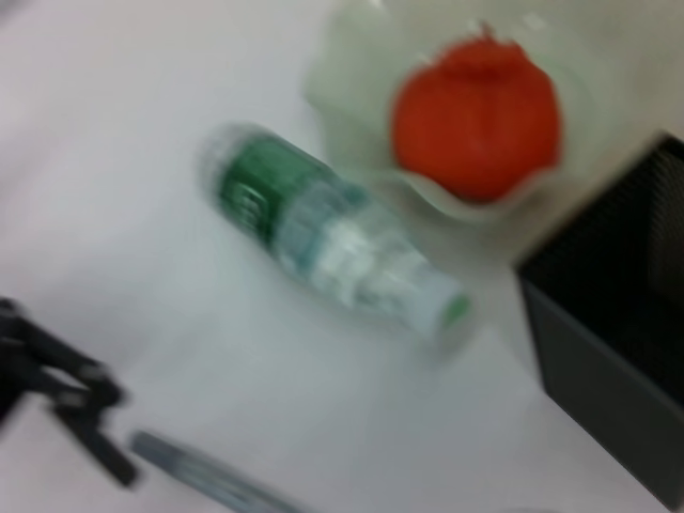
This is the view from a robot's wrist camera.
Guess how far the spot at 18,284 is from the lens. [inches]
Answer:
17.5 inches
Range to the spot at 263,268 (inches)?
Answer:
15.2 inches
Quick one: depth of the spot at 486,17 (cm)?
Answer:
39.6 centimetres
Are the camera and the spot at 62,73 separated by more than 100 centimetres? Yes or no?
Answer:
no
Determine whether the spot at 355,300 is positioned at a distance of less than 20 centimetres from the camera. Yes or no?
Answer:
no
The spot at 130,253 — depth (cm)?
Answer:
42.7 centimetres
